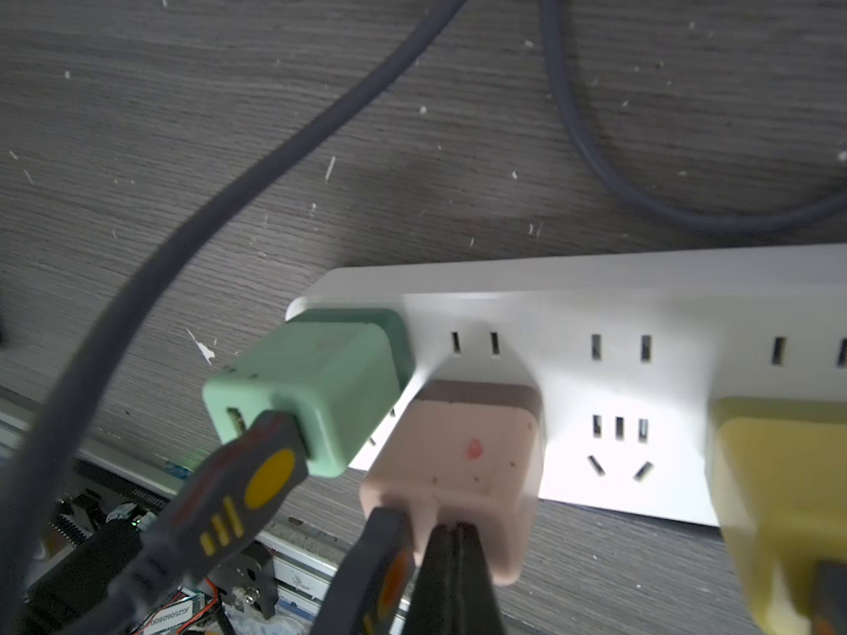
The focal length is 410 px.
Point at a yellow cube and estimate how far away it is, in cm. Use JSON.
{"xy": [844, 498], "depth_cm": 8.0}
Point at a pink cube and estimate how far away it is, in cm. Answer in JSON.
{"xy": [464, 460], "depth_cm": 10.6}
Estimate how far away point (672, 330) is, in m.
0.11
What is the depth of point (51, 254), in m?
0.22
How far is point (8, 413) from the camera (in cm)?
33.2
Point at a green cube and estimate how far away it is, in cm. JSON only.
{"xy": [308, 387], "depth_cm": 10.6}
